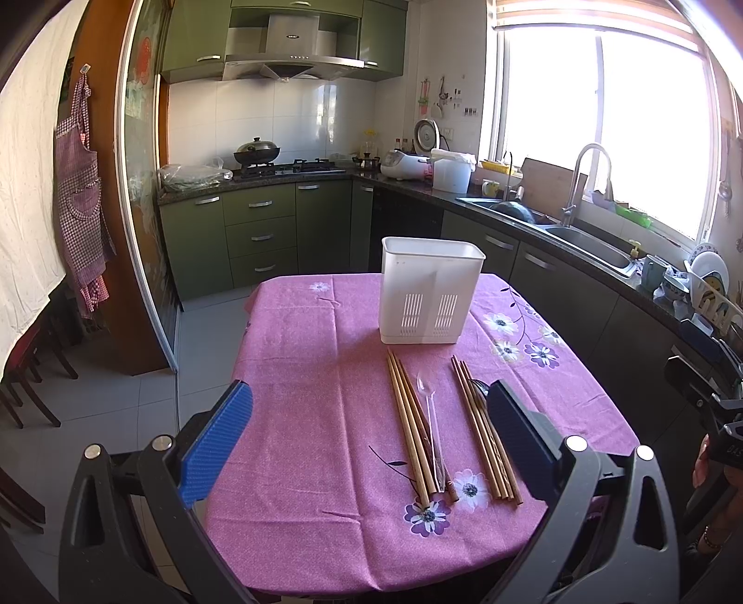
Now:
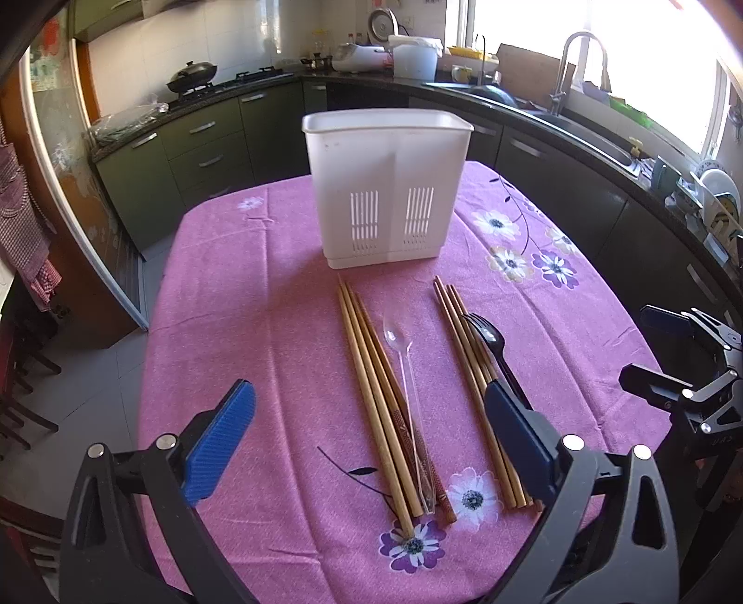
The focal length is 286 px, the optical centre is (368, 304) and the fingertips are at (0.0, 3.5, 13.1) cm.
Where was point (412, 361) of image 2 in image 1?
[434, 403]
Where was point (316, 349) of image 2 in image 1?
[371, 390]
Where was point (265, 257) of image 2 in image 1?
[335, 328]
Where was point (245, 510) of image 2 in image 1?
[308, 483]
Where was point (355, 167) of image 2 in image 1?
[412, 279]
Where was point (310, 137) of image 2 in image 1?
[388, 255]
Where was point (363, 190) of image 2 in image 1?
[414, 293]
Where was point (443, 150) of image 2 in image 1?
[466, 272]
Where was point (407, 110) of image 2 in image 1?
[445, 241]
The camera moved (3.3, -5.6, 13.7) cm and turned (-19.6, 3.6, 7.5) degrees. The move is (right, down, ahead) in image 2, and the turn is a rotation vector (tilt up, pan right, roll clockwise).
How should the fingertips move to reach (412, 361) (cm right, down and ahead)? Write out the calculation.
Same point in image 1: (434, 403)
Lens distortion: too large to triangulate
Estimated depth ≈ 24.3 cm
Right of the camera = (x - centre x) · depth / focal length = (412 - 368) · 24.3 / 286 = 3.7 cm
Down from the camera = (y - centre y) · depth / focal length = (361 - 304) · 24.3 / 286 = 4.8 cm
From the fingertips = (right, down, depth) - fingertips = (3.7, 4.8, 24.3) - (0.0, 3.5, 13.1) = (3.7, 1.3, 11.2) cm
Between the fingers? no
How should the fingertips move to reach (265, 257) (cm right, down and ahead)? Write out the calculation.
Same point in image 1: (335, 328)
Lens distortion: too large to triangulate
Estimated depth ≈ 32.9 cm
Right of the camera ≈ -12.5 cm
Down from the camera ≈ -5.8 cm
From the fingertips = (right, down, depth) - fingertips = (-12.5, -5.8, 32.9) - (0.0, 3.5, 13.1) = (-12.5, -9.3, 19.8) cm
Between the fingers? no
